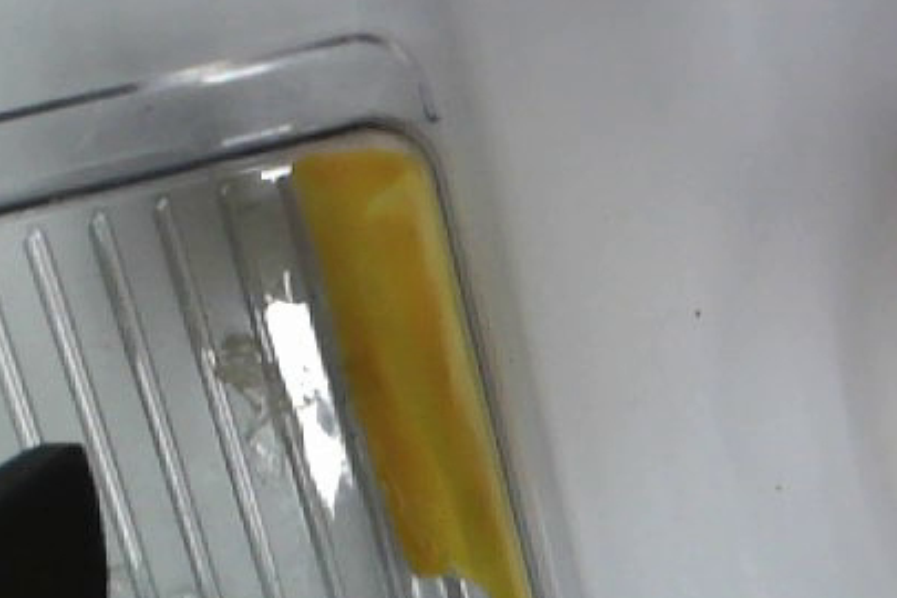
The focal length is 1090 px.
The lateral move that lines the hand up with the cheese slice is 0.8 inches to the left.
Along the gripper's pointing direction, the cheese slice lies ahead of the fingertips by 2.8 inches.
